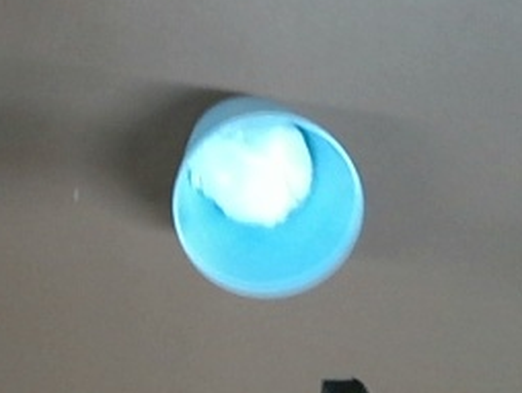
How wide does the hand have to open to take the blue cup seen at 253,262?
8 centimeters.
From this vantage point, how far off is the blue cup seen at 253,262?
36 centimeters.
